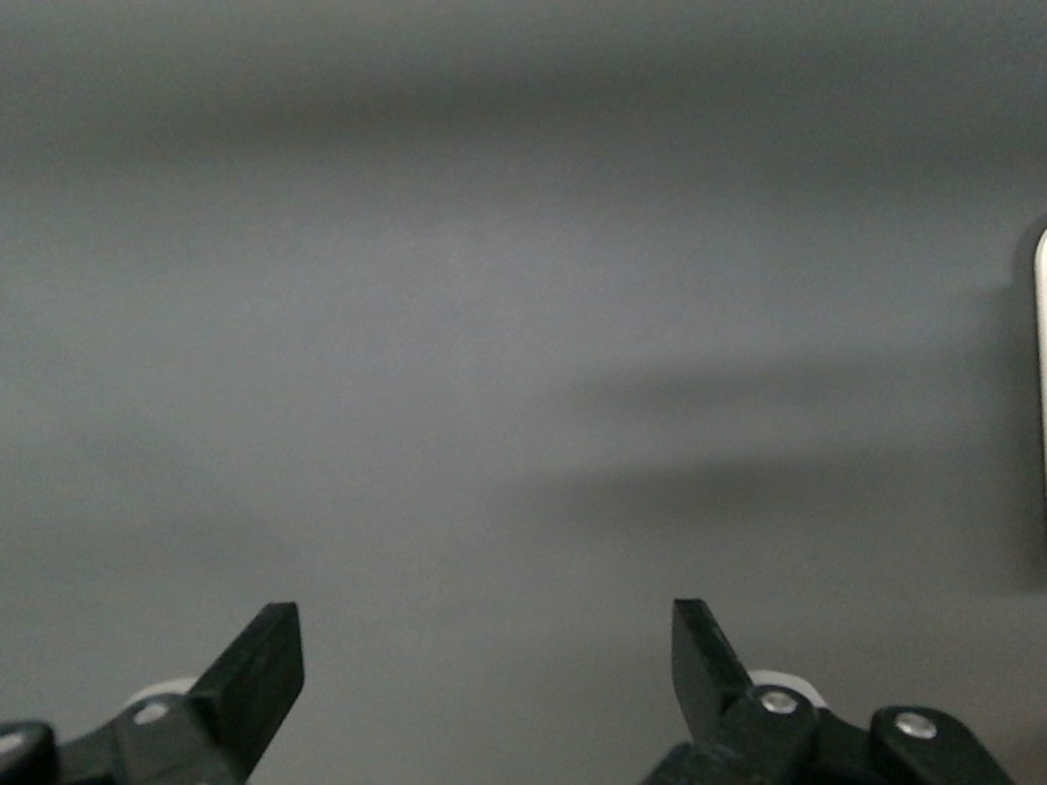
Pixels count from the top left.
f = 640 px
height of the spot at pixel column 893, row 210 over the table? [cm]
It's 0.0 cm up.
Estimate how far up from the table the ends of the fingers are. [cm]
I'd estimate 30.7 cm.
